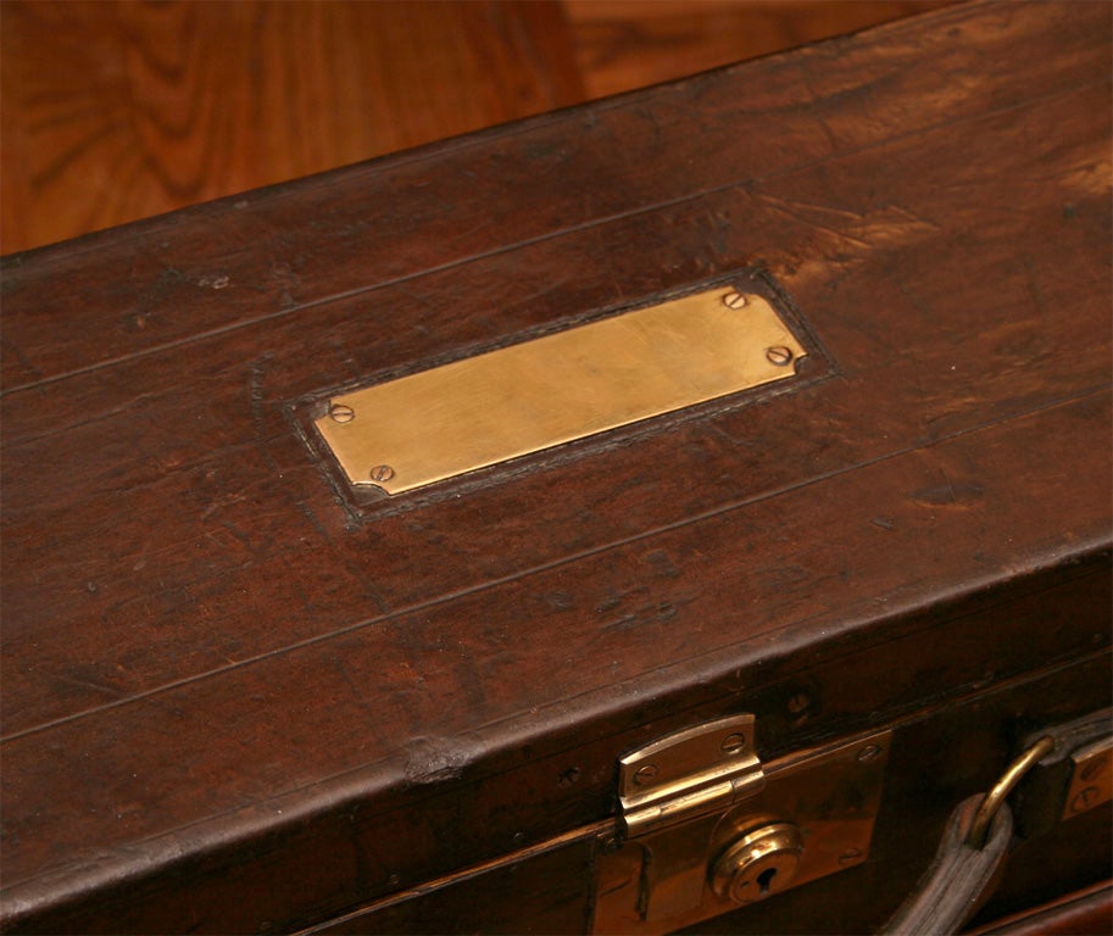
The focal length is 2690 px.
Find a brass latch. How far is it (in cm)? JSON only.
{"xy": [730, 824], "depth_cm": 51.6}
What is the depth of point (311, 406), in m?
0.521
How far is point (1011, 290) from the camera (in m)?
0.538
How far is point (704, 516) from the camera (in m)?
0.504
